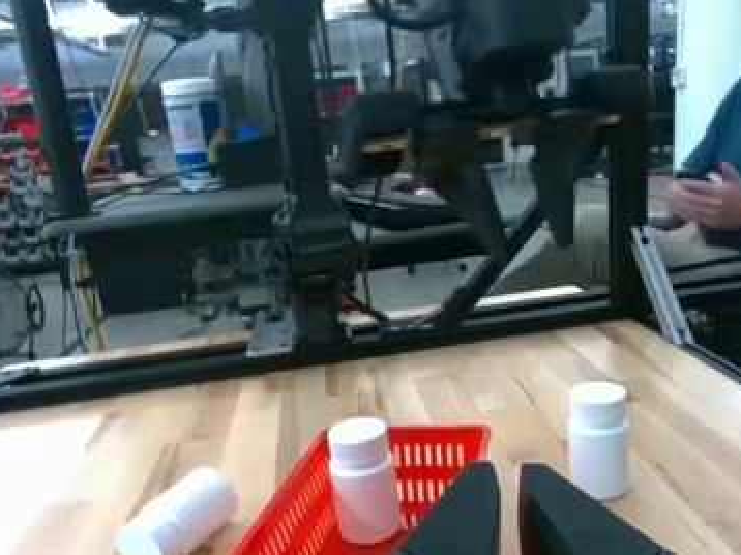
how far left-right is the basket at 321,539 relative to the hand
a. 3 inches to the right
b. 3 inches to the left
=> b. 3 inches to the left
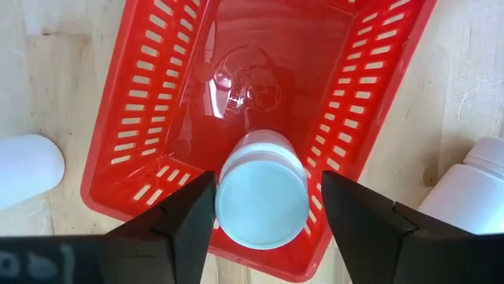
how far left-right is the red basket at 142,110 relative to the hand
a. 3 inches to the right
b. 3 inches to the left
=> b. 3 inches to the left
